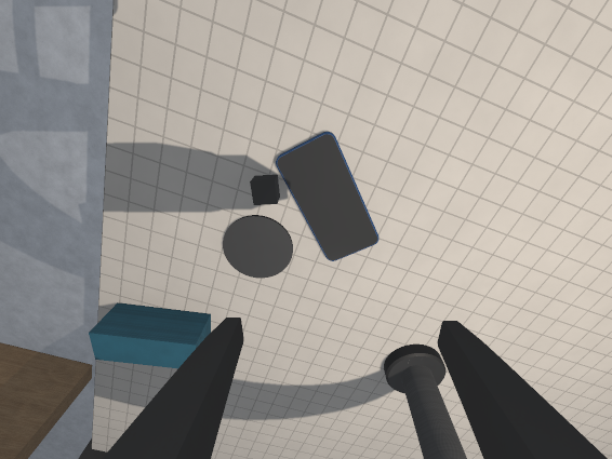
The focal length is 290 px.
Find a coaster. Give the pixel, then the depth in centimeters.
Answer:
(257, 246), 36.5 centimeters

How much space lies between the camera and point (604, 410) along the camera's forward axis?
0.479 metres

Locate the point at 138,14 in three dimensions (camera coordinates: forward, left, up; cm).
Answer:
(27.5, 15.1, 19.5)

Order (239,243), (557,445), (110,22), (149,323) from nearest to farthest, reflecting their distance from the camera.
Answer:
(557,445)
(239,243)
(149,323)
(110,22)

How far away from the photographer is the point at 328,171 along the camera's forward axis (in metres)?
0.319

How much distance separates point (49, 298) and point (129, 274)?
165.8cm

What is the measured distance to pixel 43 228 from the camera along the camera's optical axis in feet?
4.583

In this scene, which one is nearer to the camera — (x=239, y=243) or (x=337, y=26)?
(x=337, y=26)

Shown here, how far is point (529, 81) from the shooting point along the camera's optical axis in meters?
0.283

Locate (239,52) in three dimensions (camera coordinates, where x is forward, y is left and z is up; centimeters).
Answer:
(28.4, 6.3, 16.8)

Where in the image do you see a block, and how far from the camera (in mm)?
(265, 189), 311 mm

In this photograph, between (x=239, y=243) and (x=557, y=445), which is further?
(x=239, y=243)

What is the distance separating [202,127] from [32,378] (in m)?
2.110

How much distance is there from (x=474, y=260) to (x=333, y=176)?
215 millimetres

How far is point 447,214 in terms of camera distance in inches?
13.50

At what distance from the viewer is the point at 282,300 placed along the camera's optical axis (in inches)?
15.92

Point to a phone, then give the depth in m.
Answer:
[328, 196], 0.330 m

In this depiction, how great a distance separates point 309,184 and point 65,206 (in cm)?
149.4

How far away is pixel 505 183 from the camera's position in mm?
325

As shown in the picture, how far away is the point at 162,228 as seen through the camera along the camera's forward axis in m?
0.364
